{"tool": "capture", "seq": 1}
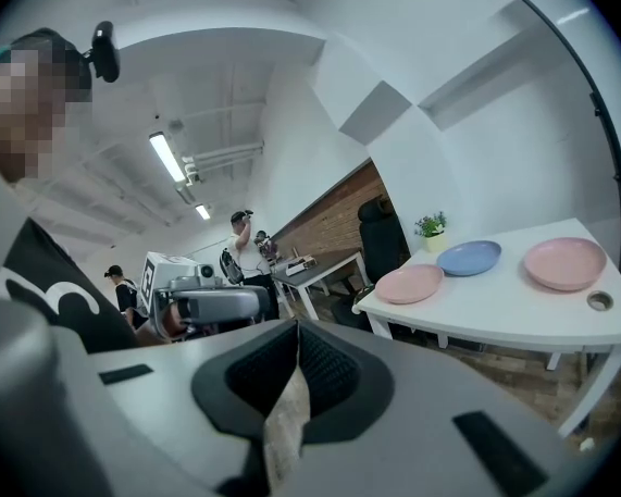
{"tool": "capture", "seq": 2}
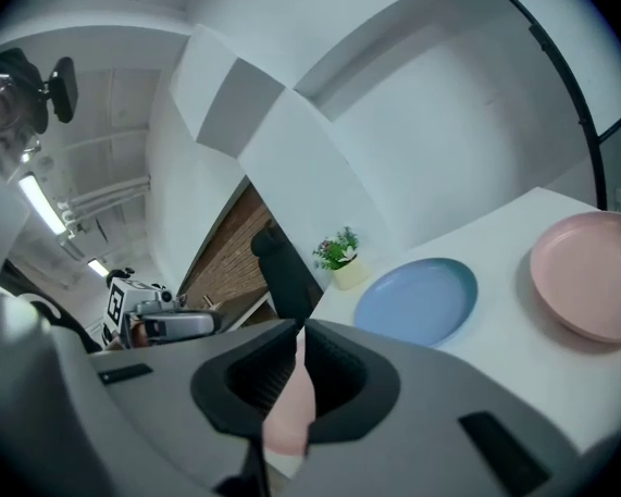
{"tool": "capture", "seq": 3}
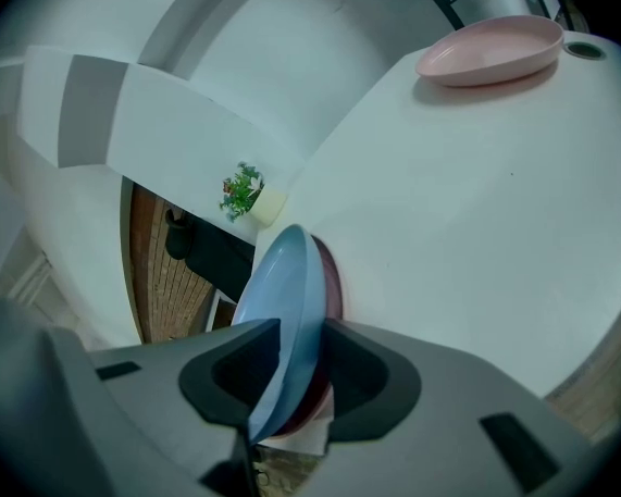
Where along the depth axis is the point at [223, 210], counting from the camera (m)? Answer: 0.46
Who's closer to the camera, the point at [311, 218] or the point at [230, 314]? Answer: point at [311, 218]
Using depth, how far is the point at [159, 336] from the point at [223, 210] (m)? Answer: 2.89
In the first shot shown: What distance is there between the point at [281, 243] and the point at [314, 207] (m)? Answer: 2.09
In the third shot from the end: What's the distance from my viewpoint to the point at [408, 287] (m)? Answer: 0.59
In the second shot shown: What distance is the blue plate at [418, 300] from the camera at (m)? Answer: 0.32
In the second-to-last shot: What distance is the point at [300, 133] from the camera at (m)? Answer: 0.52
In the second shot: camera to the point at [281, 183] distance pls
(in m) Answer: 0.66
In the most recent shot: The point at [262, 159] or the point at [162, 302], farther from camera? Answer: point at [162, 302]
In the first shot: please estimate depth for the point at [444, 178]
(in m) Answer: 0.67
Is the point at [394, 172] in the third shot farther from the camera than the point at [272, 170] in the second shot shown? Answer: Nope
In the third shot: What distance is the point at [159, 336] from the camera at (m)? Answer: 1.82
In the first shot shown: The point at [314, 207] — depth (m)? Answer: 2.18
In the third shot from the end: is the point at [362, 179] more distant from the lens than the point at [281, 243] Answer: Nope
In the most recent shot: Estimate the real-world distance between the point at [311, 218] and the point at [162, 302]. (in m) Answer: 1.85
